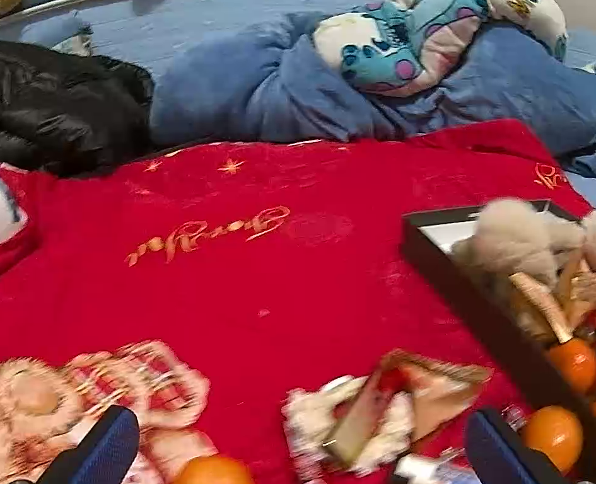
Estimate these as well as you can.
Input: Give a pixel on the red plush blanket, and its distance along the optical axis in mm.
Output: (238, 266), 346 millimetres
Input: Point to the white-and-blue tube.
Output: (446, 483)
Input: Does the photo show a black rectangular box? Return a boolean.
Output: true
Input: Find the crumpled blue cartoon-print quilt. Give the pixel, then the depth in mm.
Output: (427, 70), 662 millimetres
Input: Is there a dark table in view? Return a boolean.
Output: false
